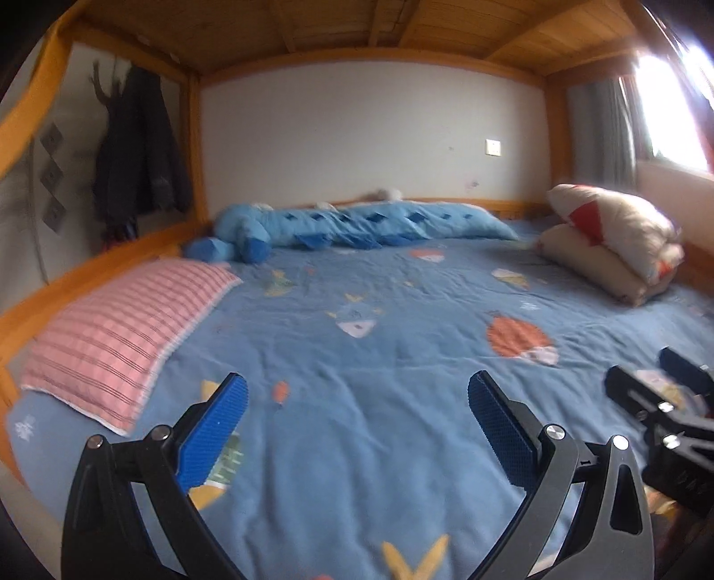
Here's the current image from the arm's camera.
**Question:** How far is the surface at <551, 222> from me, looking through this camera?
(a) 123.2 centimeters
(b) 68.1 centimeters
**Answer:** (a)

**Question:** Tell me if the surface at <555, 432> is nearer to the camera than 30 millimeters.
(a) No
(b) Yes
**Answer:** (a)

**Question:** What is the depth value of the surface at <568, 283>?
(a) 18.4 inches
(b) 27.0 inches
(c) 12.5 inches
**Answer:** (b)

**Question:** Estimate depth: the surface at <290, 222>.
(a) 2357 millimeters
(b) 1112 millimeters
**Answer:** (b)

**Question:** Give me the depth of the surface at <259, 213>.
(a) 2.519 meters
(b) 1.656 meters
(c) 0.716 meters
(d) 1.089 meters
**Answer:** (d)

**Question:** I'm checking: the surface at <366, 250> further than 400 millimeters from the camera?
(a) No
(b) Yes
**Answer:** (b)

